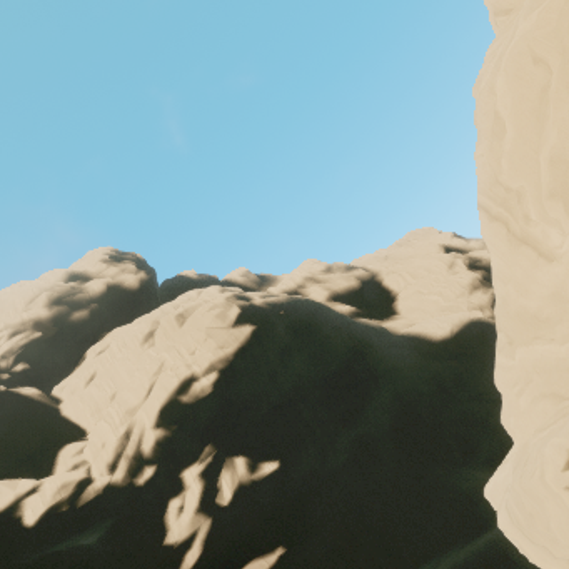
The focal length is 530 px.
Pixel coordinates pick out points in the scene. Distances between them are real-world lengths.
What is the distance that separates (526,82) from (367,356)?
40460 millimetres

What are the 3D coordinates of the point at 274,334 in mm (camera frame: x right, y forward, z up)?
(-1613, 59402, -5060)

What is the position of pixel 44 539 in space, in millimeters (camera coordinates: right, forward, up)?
(-19219, 42779, -19802)

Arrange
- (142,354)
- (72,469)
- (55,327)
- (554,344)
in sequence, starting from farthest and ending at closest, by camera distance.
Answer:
(55,327), (142,354), (72,469), (554,344)

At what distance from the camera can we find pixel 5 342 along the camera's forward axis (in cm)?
6321

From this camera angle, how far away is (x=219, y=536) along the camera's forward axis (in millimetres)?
45757

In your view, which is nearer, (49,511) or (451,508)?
(49,511)

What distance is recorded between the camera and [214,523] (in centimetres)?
4578

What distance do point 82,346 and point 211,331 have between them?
2272 cm

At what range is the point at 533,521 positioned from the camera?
90.5ft

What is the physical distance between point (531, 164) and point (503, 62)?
5.64 meters

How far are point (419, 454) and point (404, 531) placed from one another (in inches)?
397

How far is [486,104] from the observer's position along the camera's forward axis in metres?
29.2

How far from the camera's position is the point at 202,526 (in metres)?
45.2

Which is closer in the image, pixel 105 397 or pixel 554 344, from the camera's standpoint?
pixel 554 344

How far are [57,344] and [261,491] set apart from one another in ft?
111

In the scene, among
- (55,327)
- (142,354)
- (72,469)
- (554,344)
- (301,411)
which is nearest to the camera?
(554,344)

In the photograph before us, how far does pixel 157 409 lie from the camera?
48885mm

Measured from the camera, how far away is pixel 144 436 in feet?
160

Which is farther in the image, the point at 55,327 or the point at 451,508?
the point at 55,327

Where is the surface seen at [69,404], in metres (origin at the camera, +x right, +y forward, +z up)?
(-23.15, 56.07, -12.51)

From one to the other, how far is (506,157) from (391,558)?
33689mm

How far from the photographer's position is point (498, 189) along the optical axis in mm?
29505
